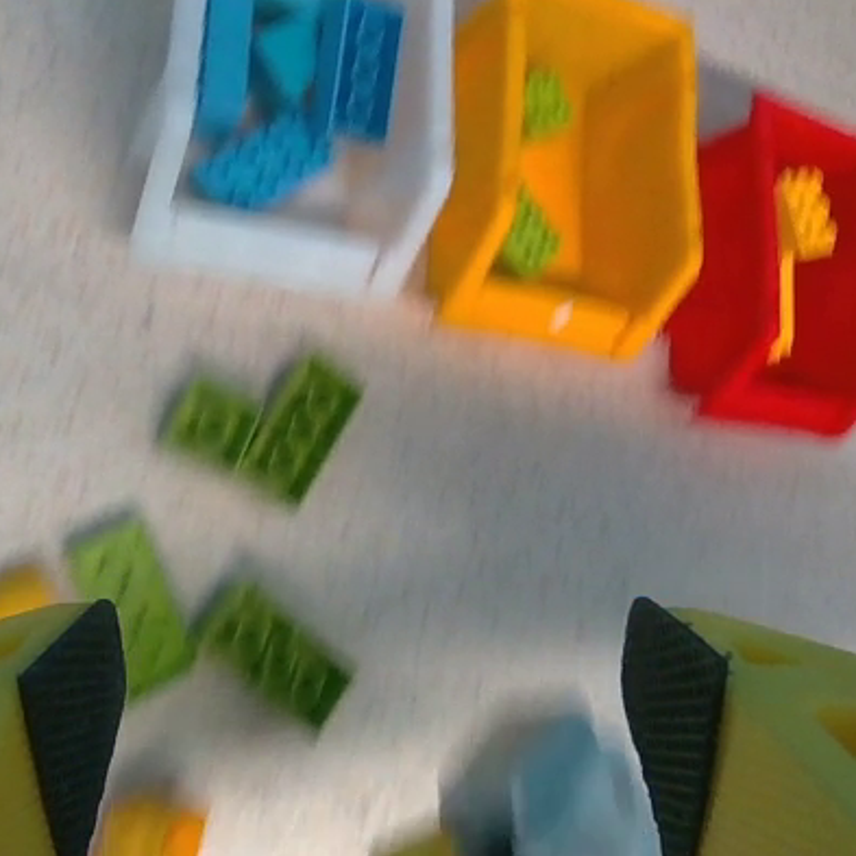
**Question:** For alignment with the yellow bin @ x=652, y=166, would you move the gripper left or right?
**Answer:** I'd say right.

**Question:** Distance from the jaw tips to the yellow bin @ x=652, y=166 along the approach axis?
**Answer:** Still 369 mm.

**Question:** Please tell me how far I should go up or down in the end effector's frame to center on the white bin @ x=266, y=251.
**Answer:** Move 56 mm down.

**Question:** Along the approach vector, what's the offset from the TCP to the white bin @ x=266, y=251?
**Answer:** Estimated 262 mm.

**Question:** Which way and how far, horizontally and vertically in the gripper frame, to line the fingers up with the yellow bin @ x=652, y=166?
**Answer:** It's 142 mm right and 49 mm down.

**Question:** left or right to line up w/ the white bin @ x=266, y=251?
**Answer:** I'm going with left.

